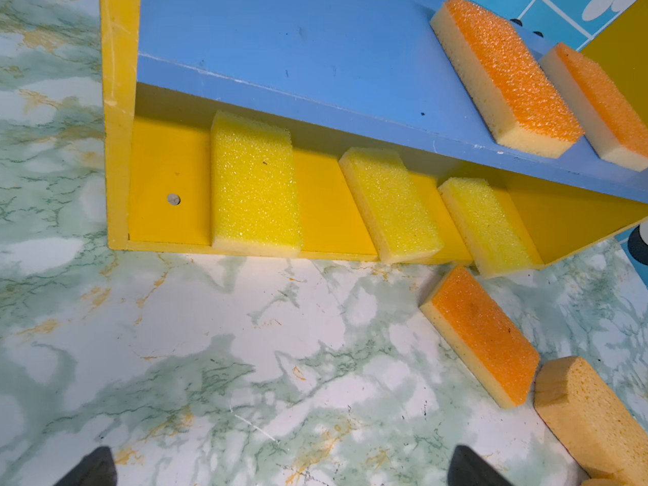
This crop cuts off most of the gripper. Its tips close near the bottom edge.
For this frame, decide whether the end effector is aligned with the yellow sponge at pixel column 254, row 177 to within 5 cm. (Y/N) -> Y
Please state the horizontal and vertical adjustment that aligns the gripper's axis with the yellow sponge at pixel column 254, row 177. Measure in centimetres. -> left: 1.7 / up: 2.6
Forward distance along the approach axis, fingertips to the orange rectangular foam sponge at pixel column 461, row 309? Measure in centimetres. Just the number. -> 21.8
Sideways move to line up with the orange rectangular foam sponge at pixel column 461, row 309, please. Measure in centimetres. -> right: 18.0
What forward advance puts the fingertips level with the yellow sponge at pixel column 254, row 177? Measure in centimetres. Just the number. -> 21.6
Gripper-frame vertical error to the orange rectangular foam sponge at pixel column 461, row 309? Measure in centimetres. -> down: 9.3
